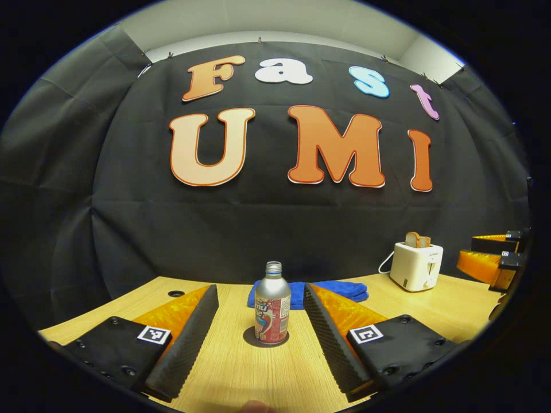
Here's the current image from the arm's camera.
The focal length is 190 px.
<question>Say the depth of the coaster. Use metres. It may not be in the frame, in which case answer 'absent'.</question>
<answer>Depth: 0.250 meters.</answer>
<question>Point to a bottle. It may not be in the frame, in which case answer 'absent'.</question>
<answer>column 272, row 302</answer>
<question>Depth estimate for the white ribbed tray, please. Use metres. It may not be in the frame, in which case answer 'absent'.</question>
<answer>absent</answer>
